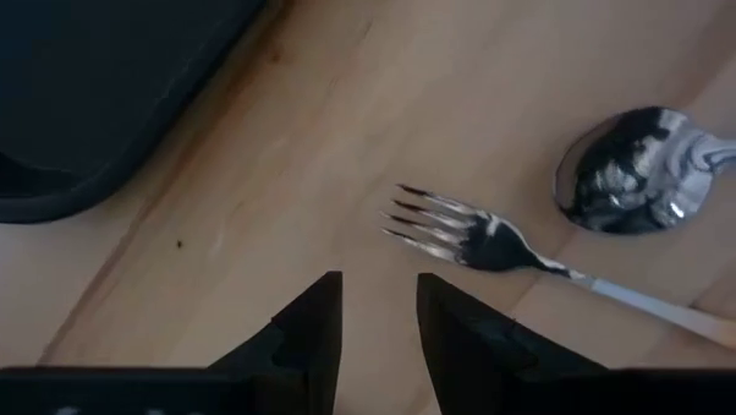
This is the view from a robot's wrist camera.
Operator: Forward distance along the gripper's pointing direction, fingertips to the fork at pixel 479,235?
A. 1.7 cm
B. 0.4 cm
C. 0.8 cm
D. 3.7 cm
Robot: D
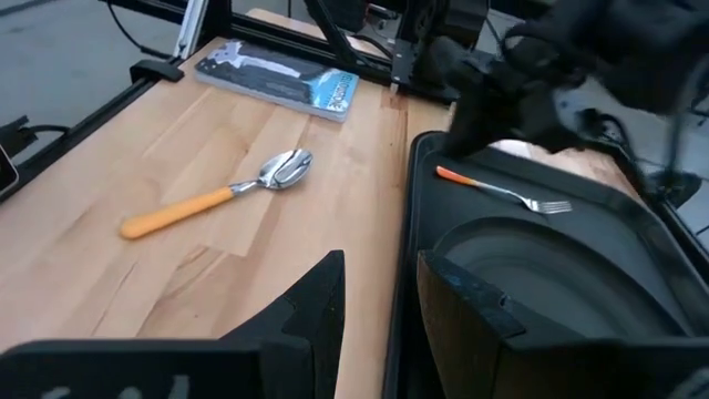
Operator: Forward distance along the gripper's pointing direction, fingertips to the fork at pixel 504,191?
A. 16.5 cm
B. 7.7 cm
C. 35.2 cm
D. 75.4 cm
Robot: C
